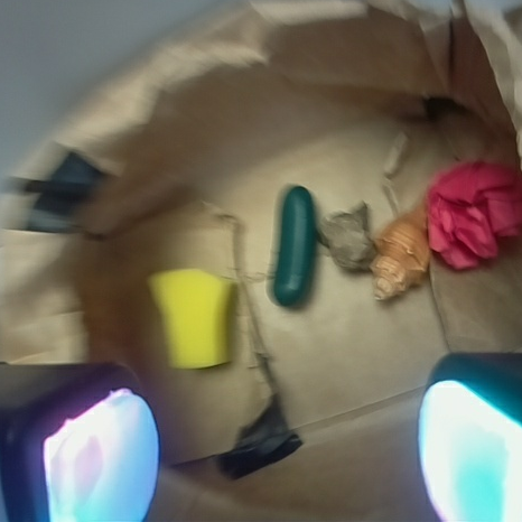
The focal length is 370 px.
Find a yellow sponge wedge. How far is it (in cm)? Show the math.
Pixel: (194, 316)
Edge pixels: (191, 269), (198, 367)
Size in the image = √((198 - 191)² + (367 - 269)²) = 98 px
True size ≈ 5.4 cm
Depth = focal length × true size / size in the image = 370 × 5.4 / 98 = 20.4 cm
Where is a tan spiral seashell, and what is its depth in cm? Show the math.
Pixel: (401, 255)
Edge pixels: (376, 253), (430, 247)
Size in the image = √((430 - 376)² + (253 - 247)²) = 54 px
True size ≈ 2.9 cm
Depth = focal length × true size / size in the image = 370 × 2.9 / 54 = 19.9 cm
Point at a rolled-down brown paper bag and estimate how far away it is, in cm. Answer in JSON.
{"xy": [213, 74], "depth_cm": 18.3}
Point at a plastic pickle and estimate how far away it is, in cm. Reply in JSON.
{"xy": [294, 245], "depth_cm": 21.1}
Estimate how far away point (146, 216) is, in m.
0.244
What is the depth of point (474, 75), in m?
0.158
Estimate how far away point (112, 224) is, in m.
0.240
